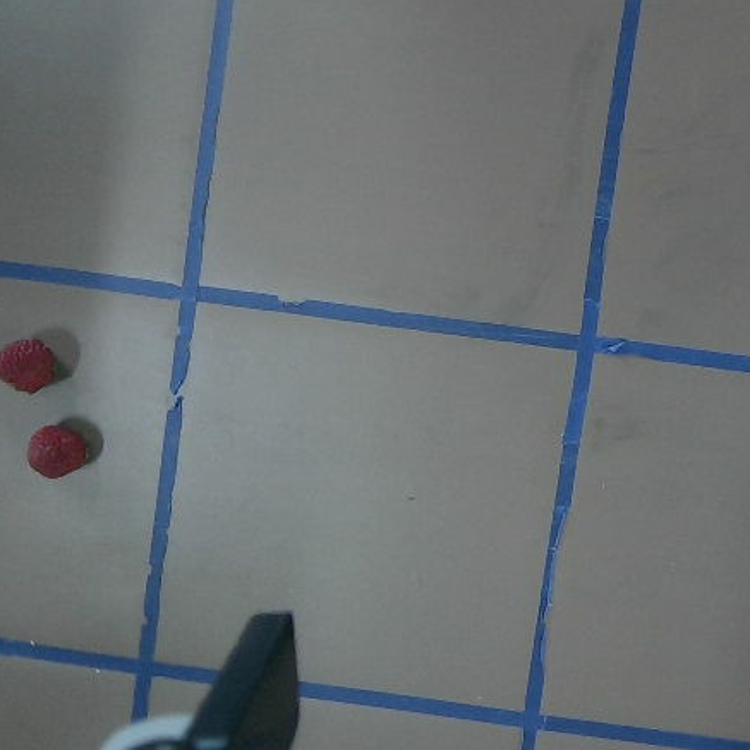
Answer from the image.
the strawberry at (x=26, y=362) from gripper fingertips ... 40.7cm
